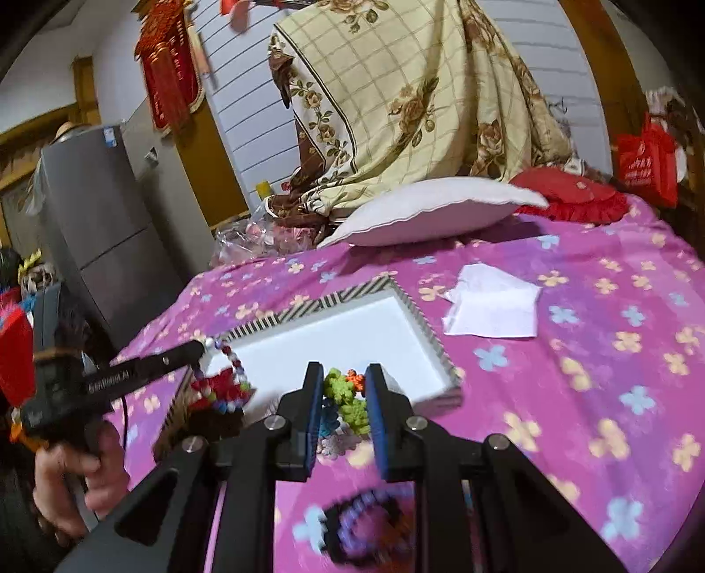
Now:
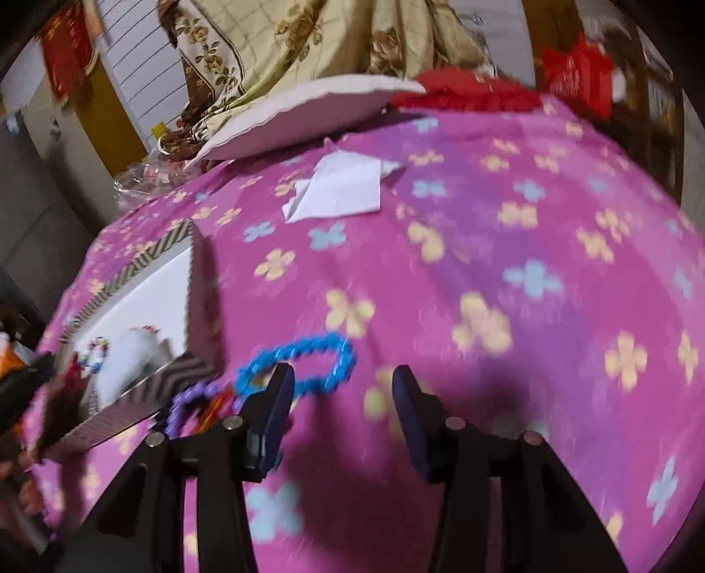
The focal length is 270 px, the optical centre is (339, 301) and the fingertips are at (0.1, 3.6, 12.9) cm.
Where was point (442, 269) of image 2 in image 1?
[585, 396]
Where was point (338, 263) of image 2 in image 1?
[504, 384]
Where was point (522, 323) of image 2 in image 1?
[630, 434]
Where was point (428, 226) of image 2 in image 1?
[576, 360]
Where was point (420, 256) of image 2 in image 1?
[569, 384]
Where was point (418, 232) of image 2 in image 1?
[571, 365]
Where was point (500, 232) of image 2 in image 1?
[617, 359]
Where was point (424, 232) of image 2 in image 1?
[577, 367]
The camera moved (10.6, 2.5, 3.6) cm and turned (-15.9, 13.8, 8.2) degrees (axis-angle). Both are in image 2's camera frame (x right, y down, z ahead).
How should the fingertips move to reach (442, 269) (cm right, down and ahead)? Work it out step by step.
Same point in image 1: (585, 396)
Lens distortion: too large to triangulate
Depth: about 16.4 cm
Right of the camera: about 6.6 cm
Down from the camera: about -2.1 cm
From the fingertips = (right, down, depth) - fingertips = (6.6, -2.1, 16.4) - (0.1, 3.6, 12.9) = (6.5, -5.7, 3.5) cm
If I closed now, would that point be between the fingertips? no
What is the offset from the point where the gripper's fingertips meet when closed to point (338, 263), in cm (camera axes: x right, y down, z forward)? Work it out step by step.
Same point in image 1: (504, 384)
Lens distortion: too large to triangulate
Depth: about 21.3 cm
Right of the camera = (x - centre x) * depth / focal length = (338 - 339) * 21.3 / 270 = -0.1 cm
Down from the camera = (y - centre y) * depth / focal length = (263 - 301) * 21.3 / 270 = -3.0 cm
From the fingertips = (right, down, depth) - fingertips = (-0.1, -3.0, 21.3) - (0.1, 3.6, 12.9) = (-0.2, -6.6, 8.4) cm
If I closed now, would that point be between the fingertips? no
